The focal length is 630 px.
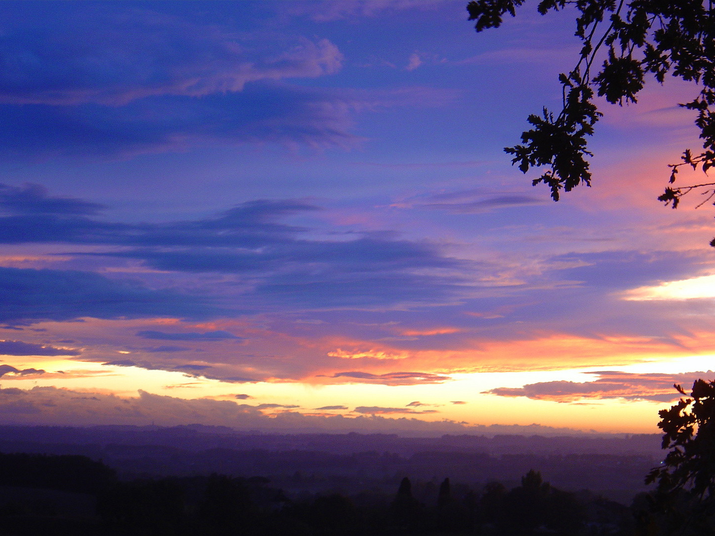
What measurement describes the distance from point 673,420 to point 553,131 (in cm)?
516

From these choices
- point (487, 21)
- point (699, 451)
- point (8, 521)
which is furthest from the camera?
point (8, 521)

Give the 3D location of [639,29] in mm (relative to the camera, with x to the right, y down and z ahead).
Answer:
(5252, -4446, 11639)

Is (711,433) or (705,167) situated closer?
(711,433)

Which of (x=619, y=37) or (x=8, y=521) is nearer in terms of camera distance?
(x=619, y=37)

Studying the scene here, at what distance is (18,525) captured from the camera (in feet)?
257

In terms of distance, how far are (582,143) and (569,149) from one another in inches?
11.1

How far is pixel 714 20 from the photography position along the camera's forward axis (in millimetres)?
11542

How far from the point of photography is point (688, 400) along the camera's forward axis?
9882 mm

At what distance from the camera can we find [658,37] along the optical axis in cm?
1198

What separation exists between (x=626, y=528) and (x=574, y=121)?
82.1 m

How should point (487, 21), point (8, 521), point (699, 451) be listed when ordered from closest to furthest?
point (699, 451)
point (487, 21)
point (8, 521)

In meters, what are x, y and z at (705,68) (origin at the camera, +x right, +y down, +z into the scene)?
(6.76, -3.87, 12.11)

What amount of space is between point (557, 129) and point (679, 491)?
6155 millimetres

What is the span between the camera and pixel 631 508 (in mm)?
12627

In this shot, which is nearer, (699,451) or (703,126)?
(699,451)

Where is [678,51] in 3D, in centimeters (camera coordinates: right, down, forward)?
(617, -416, 1200)

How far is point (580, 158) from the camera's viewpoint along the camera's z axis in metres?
11.1

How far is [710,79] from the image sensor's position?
1208 cm

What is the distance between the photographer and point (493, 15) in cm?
1104

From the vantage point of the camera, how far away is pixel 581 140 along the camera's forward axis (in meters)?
11.0

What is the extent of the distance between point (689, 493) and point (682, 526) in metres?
0.48

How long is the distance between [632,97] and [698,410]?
6.03m
